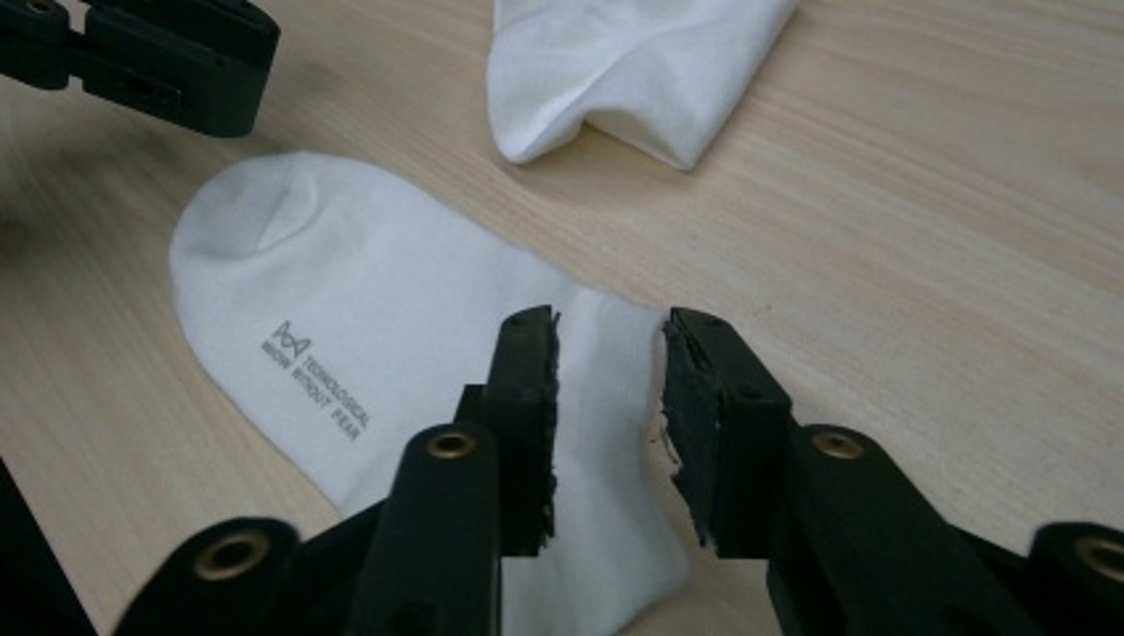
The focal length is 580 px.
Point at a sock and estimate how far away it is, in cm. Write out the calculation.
Pixel: (637, 67)
Edge pixels: (489, 84), (746, 84)
Apparent size = 746 - 489 = 257 px
Actual size ~ 7.5 cm
Distance = focal length * actual size / apparent size = 580 * 7.5 / 257 = 16.9 cm
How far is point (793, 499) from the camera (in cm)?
6.3
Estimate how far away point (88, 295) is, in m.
0.187
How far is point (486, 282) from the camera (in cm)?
16.0
